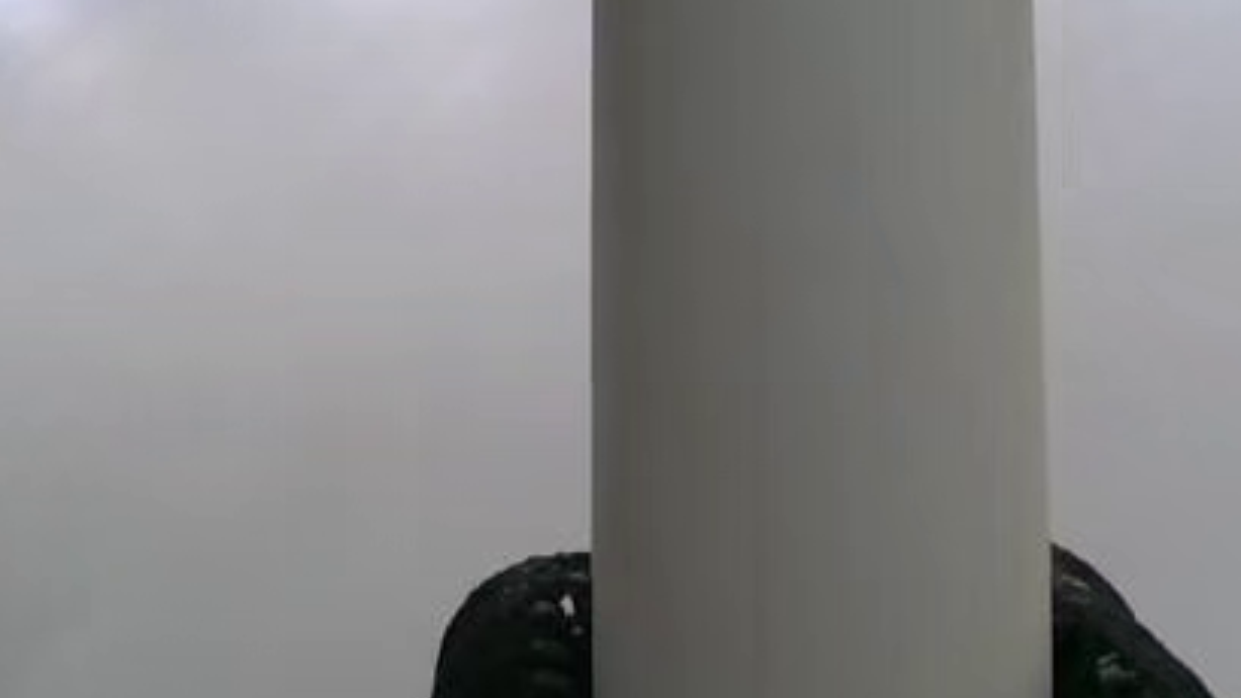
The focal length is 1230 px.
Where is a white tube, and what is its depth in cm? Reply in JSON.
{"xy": [817, 399], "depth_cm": 6.5}
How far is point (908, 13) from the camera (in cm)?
6.5
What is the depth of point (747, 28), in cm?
6.6
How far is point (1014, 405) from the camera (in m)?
0.069
